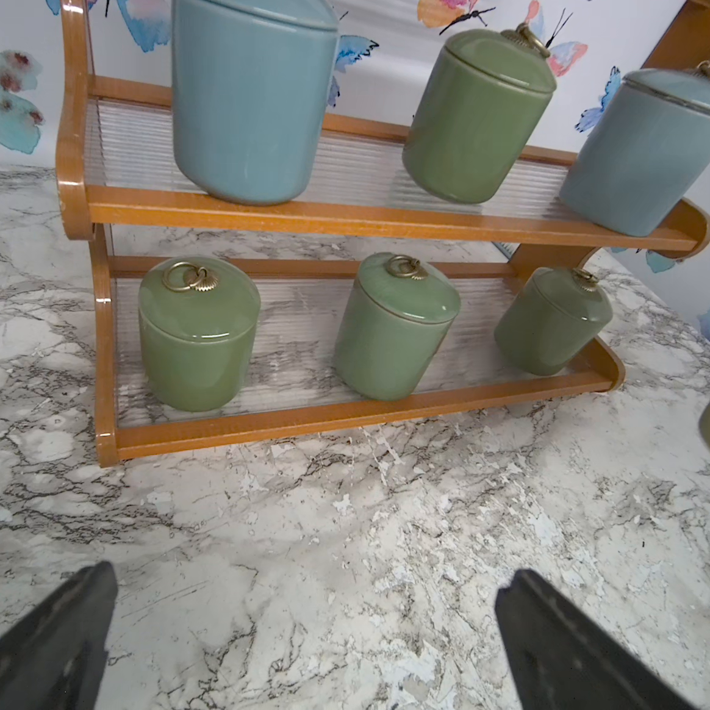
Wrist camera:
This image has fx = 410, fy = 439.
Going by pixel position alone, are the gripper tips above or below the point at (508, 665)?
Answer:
above
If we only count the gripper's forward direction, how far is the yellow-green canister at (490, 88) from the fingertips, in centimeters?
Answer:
21.4 centimeters
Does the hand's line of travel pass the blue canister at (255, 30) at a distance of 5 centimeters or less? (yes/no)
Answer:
no
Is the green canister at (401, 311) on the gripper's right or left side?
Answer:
right
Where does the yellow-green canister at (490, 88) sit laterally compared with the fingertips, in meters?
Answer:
right 0.109 meters
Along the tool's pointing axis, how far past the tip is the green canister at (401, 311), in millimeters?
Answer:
199 millimeters
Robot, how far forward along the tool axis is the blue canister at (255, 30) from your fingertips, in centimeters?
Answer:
13.4 centimeters
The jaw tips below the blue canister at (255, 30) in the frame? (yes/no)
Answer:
yes
